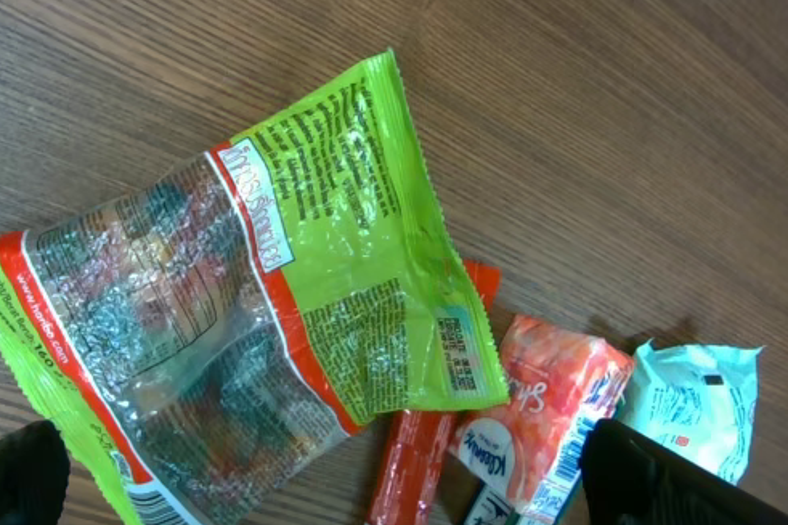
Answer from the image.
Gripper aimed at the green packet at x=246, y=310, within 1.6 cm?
no

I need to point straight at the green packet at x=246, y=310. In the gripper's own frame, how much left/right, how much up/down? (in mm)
left 28 mm, down 24 mm

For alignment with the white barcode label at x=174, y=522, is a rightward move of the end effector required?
no

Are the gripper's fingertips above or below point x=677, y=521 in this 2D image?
above

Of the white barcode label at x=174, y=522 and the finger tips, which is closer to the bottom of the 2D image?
the white barcode label at x=174, y=522

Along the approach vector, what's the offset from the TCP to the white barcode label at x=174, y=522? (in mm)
56 mm

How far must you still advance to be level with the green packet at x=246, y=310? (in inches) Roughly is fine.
3 in

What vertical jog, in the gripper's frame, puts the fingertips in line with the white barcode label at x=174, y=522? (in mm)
down 93 mm

